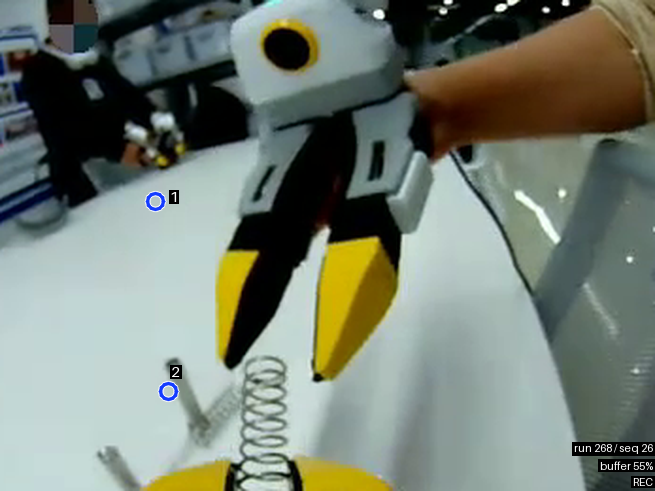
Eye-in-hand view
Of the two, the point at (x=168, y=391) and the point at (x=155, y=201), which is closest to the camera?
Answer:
point at (x=168, y=391)
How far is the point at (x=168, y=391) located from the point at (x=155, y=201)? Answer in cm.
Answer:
79
